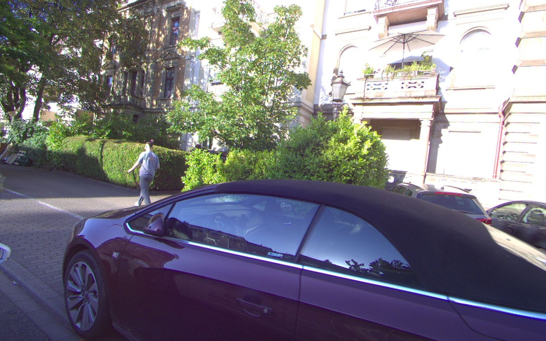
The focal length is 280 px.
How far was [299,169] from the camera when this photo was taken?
264 inches

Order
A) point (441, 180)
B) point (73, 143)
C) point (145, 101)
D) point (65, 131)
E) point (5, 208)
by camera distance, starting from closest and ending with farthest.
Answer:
point (5, 208) < point (441, 180) < point (73, 143) < point (65, 131) < point (145, 101)

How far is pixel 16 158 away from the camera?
15.5 metres

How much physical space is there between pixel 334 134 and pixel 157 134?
18132 mm

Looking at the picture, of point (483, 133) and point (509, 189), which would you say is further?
point (483, 133)

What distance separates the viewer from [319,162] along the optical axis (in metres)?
6.49

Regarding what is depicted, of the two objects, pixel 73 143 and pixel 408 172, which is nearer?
pixel 408 172

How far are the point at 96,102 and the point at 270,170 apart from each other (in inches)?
686

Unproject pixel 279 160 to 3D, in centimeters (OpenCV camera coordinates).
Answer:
(14, -47, 779)

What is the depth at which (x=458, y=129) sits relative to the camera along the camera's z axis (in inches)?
455

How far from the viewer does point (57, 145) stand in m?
13.3

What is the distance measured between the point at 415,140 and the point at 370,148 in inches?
264

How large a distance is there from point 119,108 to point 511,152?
24.0 metres

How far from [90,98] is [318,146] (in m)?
16.5

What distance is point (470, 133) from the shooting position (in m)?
11.5

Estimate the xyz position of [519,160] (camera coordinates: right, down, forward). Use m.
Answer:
(8.14, -0.56, 9.32)

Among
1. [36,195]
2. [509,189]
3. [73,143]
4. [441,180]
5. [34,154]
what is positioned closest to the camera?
[36,195]

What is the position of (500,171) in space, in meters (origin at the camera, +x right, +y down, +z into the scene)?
(8.21, -0.23, 10.18)

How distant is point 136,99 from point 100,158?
41.7 ft

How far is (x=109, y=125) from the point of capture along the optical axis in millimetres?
15187

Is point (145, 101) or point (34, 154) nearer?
point (34, 154)

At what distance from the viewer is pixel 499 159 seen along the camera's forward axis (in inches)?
426

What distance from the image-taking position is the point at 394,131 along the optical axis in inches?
512
